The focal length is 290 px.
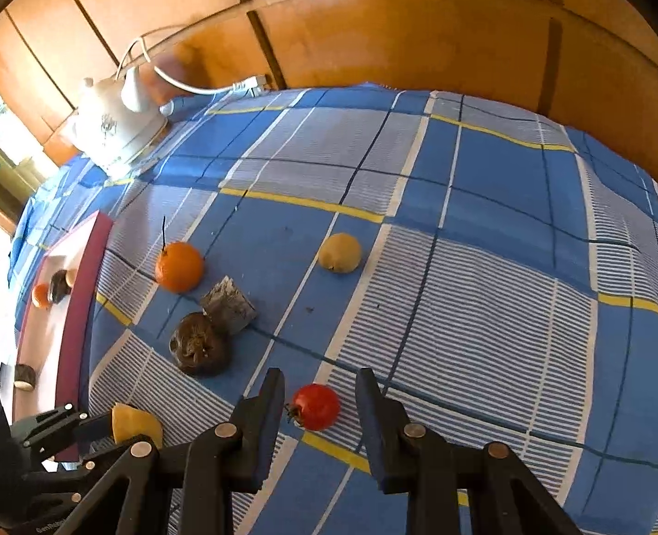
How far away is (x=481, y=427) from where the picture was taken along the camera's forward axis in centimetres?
12.2

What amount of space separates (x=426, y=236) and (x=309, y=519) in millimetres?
196

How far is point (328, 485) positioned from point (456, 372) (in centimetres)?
9.6

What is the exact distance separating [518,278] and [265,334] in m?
0.176

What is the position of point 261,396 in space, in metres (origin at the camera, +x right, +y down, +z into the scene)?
(-0.024, 0.046, 0.092)

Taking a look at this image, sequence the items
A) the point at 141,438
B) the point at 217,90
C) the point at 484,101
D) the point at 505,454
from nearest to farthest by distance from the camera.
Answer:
1. the point at 505,454
2. the point at 141,438
3. the point at 484,101
4. the point at 217,90

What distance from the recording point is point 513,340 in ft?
0.471

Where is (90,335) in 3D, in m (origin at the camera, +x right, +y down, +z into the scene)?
(-0.246, 0.061, 0.209)

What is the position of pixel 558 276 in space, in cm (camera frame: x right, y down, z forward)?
(16.4, 0.1, 15.4)

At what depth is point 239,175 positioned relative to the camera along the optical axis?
27.2 cm

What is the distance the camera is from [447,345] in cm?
15.2

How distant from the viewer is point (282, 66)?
14.21 inches

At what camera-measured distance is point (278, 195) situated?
0.796ft

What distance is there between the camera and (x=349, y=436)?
0.446 ft

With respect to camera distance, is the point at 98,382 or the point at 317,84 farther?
the point at 317,84

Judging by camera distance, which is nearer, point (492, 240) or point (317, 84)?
point (492, 240)

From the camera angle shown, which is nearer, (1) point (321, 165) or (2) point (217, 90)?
(1) point (321, 165)

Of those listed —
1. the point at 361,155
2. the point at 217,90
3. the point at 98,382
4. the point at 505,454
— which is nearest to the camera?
the point at 505,454

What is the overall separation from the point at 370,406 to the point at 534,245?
0.172 metres

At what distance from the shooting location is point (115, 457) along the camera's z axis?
10.8 centimetres

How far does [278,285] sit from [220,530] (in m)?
0.166

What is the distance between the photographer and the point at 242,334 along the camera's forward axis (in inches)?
7.17

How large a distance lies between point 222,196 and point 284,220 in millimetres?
83
